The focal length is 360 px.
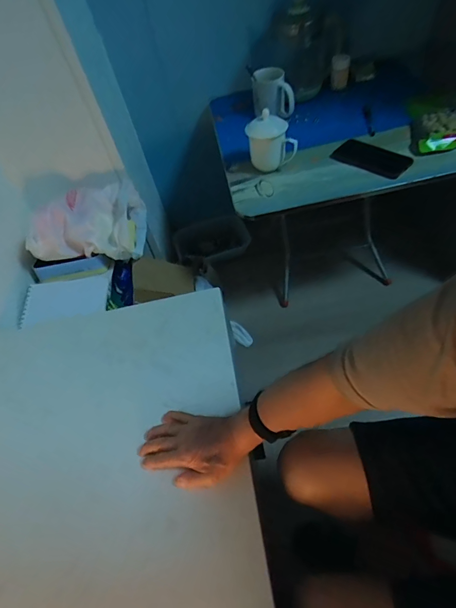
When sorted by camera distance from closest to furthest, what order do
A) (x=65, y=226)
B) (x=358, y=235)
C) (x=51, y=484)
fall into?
(x=51, y=484), (x=65, y=226), (x=358, y=235)

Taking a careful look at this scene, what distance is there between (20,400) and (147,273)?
1.543 ft

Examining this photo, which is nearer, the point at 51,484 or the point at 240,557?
the point at 240,557

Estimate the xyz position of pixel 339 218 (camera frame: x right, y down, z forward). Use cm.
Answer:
(39.4, -30.0, 126.3)

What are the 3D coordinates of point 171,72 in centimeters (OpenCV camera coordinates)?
(-17.6, -71.5, 111.1)

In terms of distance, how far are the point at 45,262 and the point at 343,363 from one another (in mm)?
863

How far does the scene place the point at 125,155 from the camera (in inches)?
52.48

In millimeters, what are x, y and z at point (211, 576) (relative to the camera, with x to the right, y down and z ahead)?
(-21, 355, 467)

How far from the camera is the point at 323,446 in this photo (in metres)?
0.526

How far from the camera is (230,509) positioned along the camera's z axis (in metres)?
0.505

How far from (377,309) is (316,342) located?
236 mm

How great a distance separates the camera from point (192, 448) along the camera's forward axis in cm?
53.0

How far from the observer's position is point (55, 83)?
2.613 feet

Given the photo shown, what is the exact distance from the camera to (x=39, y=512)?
1.763 feet

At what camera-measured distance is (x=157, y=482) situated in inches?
21.38

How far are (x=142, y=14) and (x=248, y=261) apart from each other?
0.869 m

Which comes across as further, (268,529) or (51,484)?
(268,529)

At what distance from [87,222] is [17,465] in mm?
581

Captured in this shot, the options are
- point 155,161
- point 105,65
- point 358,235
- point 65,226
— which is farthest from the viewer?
point 155,161

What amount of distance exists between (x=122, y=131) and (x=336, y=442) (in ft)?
3.975

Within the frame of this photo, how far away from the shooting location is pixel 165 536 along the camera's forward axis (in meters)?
0.504

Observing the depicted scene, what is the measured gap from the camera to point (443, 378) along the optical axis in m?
0.277

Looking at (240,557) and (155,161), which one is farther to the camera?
(155,161)
